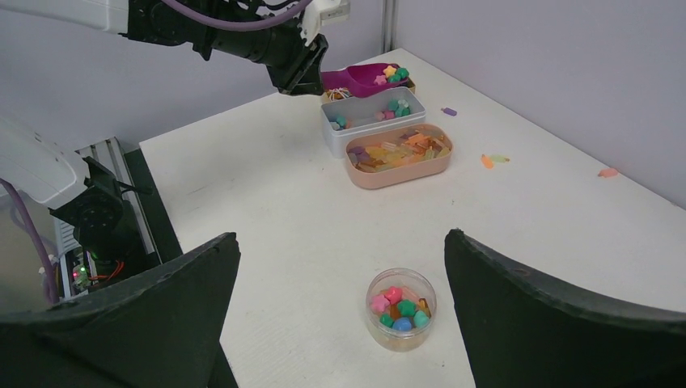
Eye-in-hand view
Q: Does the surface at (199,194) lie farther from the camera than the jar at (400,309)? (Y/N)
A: Y
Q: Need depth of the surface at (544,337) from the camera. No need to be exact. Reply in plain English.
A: The camera is 8 centimetres from the surface at (544,337).
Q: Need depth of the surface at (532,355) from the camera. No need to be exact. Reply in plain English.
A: About 8 centimetres.
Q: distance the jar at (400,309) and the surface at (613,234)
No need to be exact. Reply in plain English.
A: That's roughly 37 centimetres.
